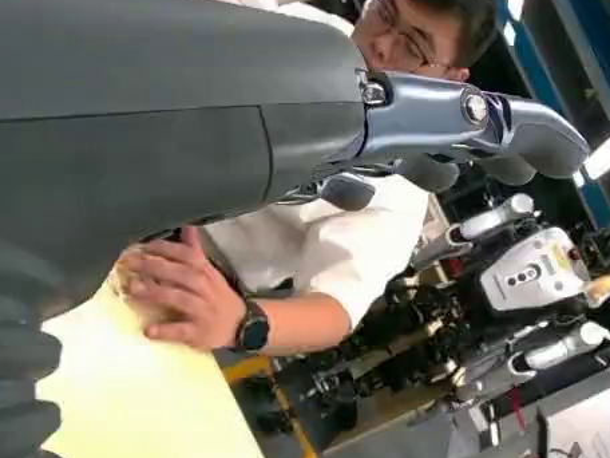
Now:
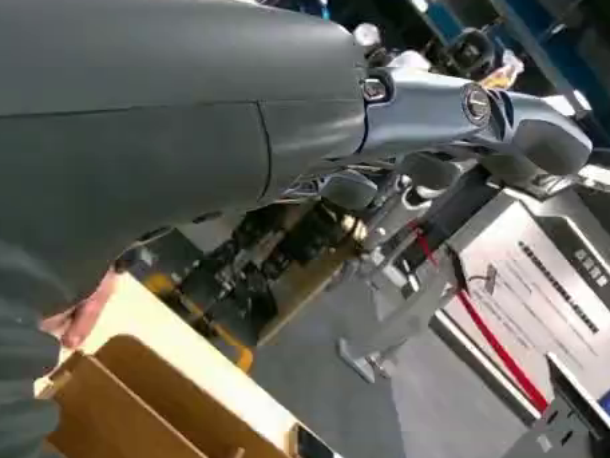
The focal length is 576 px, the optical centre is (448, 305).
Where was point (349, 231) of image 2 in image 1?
[449, 374]
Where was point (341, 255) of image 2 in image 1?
[433, 394]
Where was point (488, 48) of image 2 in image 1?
out of view
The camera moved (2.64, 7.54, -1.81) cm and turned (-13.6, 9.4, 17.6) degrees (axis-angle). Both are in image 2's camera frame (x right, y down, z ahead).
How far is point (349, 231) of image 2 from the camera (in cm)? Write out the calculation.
Same point in image 1: (449, 374)
Lens distortion: small
Without the rotation = (449, 374) rotated by (13.6, -9.4, -17.6) degrees = (355, 250)
Parallax in y = 250 - 231 = 19 px
Pixels from centre = 250 - 305 = -55 px
Depth = (focal length * move down - pixels from centre * move ahead) / parallax = (576 * 7.54 - (-55) * (-1.81)) / 19 = (4343.04 - 99.55) / 19 = 4243.49 / 19 = 223.3 cm
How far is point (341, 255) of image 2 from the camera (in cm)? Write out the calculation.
Same point in image 1: (433, 394)
Lens distortion: small
Without the rotation = (433, 394) rotated by (13.6, -9.4, -17.6) degrees = (346, 274)
Parallax in y = 274 - 255 = 19 px
Pixels from centre = 274 - 305 = -31 px
Depth = (focal length * move down - pixels from centre * move ahead) / parallax = (576 * 7.54 - (-31) * (-1.81)) / 19 = (4343.04 - 56.11) / 19 = 4286.93 / 19 = 225.6 cm
